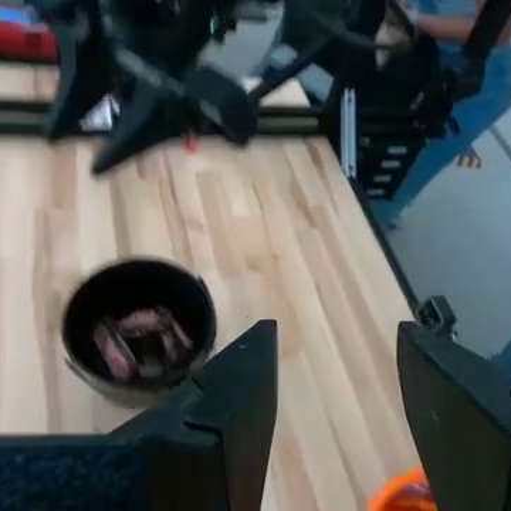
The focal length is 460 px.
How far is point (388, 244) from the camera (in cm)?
77.6
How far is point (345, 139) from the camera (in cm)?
85.6
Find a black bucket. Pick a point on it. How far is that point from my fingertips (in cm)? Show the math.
Where the fingertips would meet: at (340, 340), depth ~ 11.0 cm
Black bucket: at (138, 284), depth ~ 52.0 cm
Ahead = object depth - fingertip depth = 52.0 - 11.0 = 41.0 cm
Right of the fingertips ~ -19.1 cm
Down from the fingertips ~ 0.9 cm
Straight-line distance = sqrt(ahead**2 + right**2 + down**2) = sqrt(41.0**2 + (-19.1)**2 + 0.9**2) = 45.2 cm
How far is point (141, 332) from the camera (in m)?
0.495
